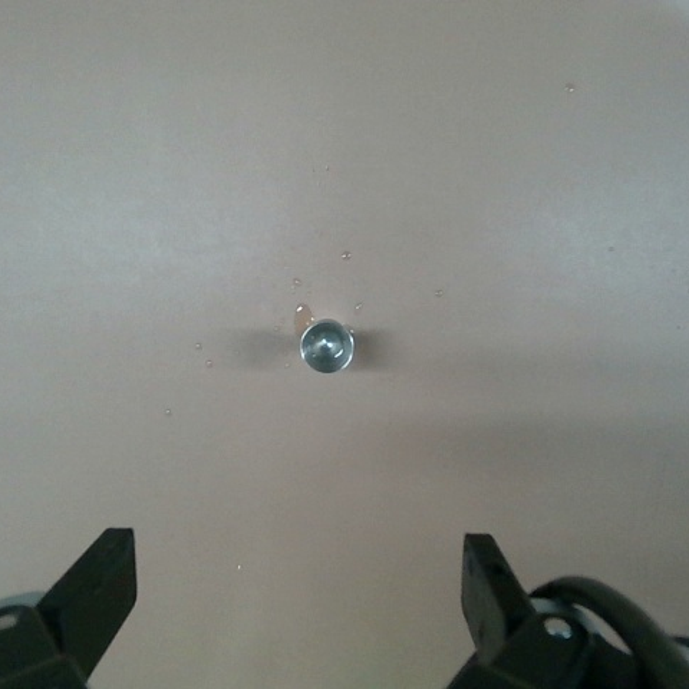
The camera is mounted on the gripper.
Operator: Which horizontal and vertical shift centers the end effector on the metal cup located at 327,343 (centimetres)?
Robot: right by 0.4 and up by 3.8
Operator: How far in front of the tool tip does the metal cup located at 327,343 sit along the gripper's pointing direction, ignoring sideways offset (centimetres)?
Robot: 35.0
